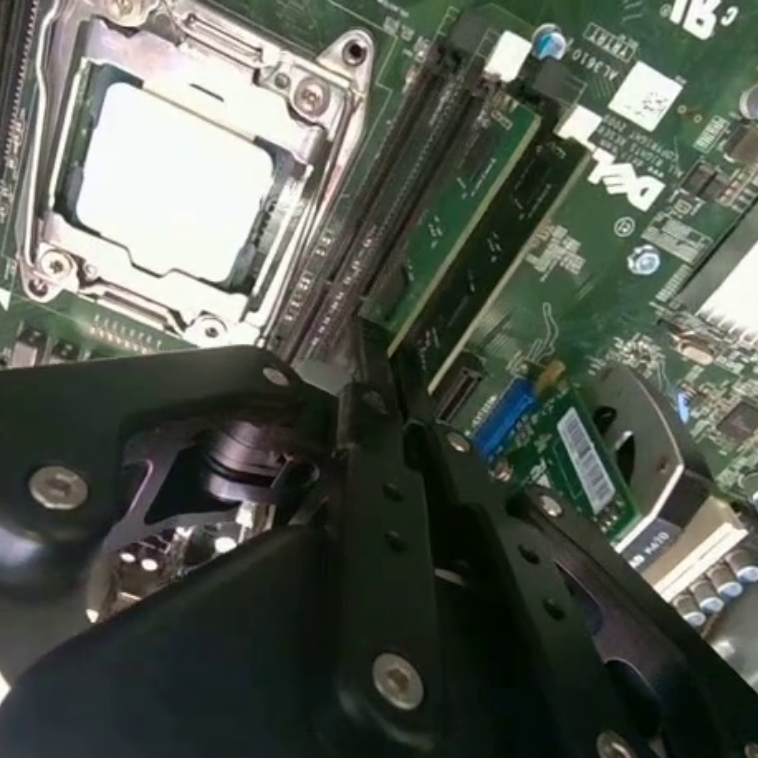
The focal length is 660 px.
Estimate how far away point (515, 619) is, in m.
0.082
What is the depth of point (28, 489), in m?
0.072
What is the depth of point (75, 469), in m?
0.077
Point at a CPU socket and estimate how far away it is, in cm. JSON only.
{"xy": [206, 141], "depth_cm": 15.9}
